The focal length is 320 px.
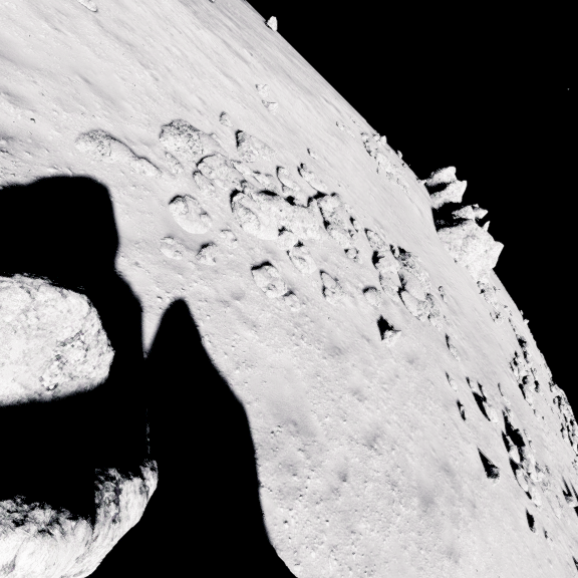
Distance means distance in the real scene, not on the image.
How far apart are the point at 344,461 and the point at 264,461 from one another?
2104 mm

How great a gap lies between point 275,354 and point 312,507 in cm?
277

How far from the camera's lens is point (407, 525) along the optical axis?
6901 mm

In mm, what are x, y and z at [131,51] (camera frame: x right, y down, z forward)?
(-4445, -6697, 9077)

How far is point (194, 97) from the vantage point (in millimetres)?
10083

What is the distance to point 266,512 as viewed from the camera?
4840mm

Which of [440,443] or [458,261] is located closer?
[440,443]

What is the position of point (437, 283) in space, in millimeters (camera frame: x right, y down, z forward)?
(7938, -282, 17513)

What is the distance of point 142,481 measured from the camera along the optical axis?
2559 mm

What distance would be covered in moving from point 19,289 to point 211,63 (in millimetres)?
13319

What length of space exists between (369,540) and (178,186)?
325 inches

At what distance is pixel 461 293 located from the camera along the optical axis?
795 inches

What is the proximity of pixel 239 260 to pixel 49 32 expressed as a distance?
660cm

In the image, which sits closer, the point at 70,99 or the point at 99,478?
the point at 99,478

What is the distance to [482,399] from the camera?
44.2 feet

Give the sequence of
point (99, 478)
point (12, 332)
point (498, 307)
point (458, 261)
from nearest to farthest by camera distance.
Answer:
point (12, 332)
point (99, 478)
point (458, 261)
point (498, 307)

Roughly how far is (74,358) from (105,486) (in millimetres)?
962

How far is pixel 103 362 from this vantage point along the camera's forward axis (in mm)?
2775

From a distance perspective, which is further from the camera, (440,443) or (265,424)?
(440,443)

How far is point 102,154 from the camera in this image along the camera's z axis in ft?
20.3

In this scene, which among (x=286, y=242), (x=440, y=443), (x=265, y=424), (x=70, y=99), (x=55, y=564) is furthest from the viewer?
(x=440, y=443)

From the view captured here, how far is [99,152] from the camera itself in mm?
6148

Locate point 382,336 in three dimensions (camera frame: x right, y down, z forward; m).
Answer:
(2.99, 1.53, 10.34)
